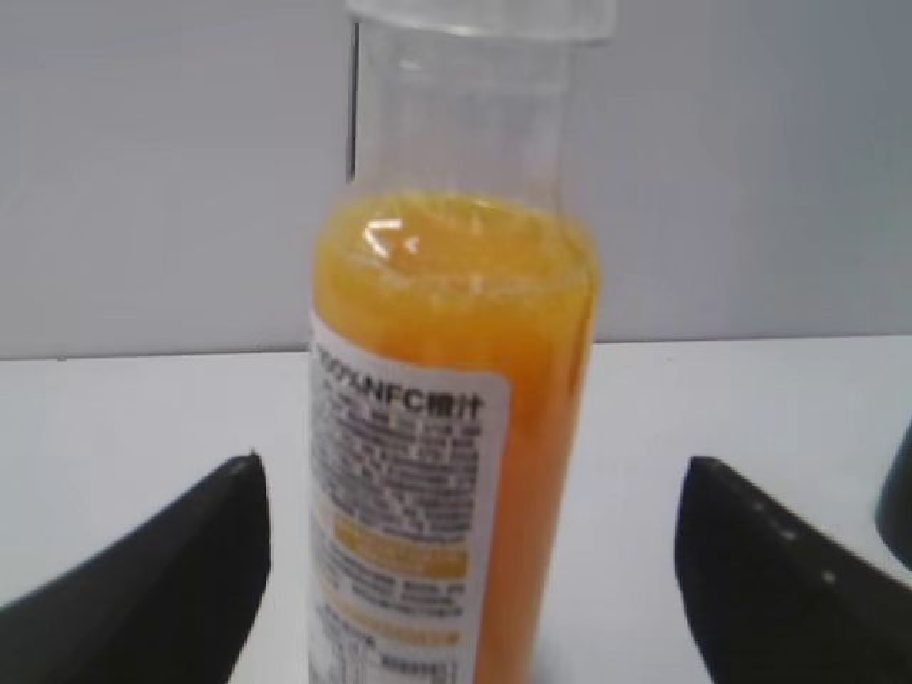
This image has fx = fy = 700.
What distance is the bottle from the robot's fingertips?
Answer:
0.8 inches.
